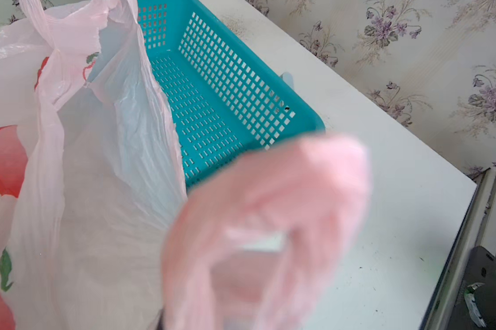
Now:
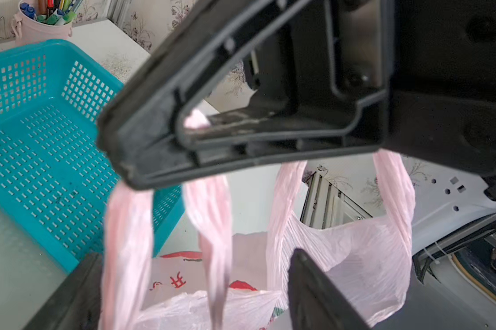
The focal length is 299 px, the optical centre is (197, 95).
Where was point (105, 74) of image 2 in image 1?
[221, 27]
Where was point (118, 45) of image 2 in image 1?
[234, 7]
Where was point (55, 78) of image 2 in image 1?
[173, 30]
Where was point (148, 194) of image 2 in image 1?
moved
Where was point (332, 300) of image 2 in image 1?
on the gripper
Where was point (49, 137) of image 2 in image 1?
[165, 85]
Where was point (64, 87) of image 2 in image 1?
[181, 40]
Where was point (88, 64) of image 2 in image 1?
[204, 16]
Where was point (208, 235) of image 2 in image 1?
moved
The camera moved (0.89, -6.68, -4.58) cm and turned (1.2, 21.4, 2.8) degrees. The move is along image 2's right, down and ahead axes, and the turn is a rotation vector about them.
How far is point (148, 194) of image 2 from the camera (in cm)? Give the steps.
Match in image 1: it moved, so can't triangulate
Estimated depth ≈ 8.2 cm
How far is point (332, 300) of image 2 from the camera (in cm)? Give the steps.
Match in image 1: it moves with the camera, so can't triangulate
Estimated depth ≈ 7.1 cm
